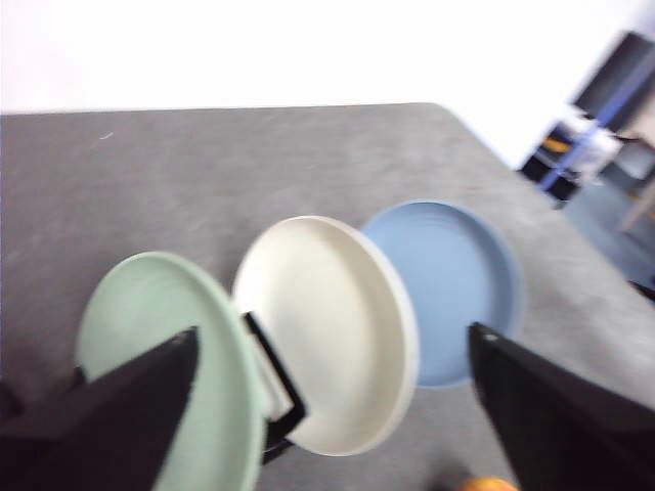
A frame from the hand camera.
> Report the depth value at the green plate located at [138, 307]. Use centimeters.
The green plate located at [138, 307] sits about 36.5 centimeters away.
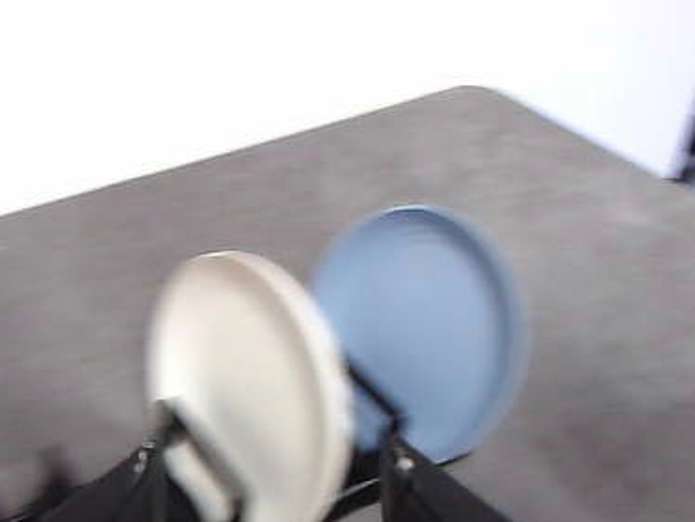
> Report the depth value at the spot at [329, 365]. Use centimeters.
The spot at [329, 365] sits about 48.4 centimeters away.
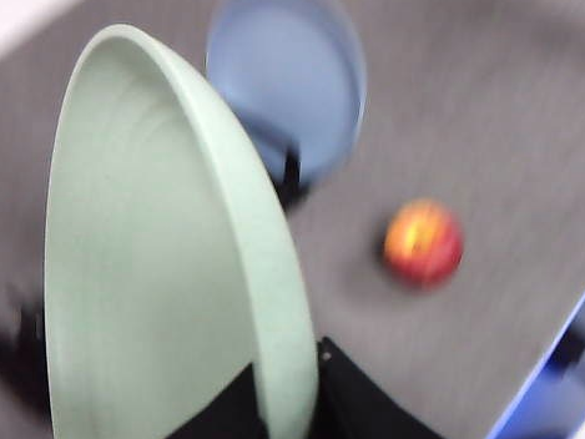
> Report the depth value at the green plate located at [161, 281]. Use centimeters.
The green plate located at [161, 281] sits about 20.6 centimeters away.
